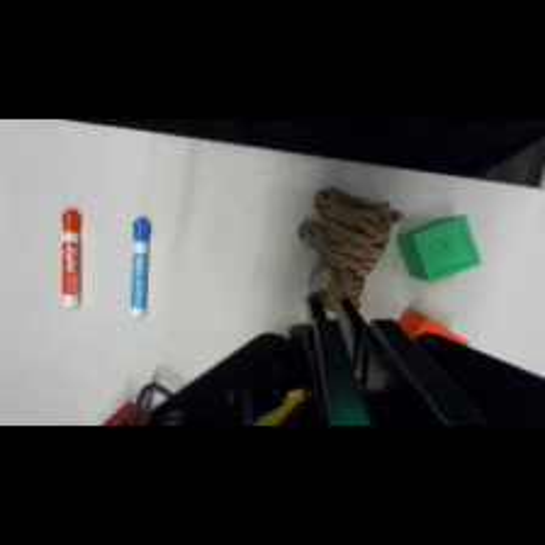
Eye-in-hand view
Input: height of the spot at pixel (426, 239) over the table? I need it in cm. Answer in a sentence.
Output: It's 4.7 cm up.
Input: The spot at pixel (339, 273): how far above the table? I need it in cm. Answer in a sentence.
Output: It's 4.4 cm up.
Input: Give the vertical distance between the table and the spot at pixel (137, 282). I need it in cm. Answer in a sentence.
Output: It's 1.6 cm up.
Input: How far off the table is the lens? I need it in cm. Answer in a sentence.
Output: The camera is at 37.6 cm.
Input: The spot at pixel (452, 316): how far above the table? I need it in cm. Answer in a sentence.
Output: It's 0.0 cm up.
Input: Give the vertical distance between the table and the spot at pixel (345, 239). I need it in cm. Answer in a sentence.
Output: Its height is 5.3 cm.
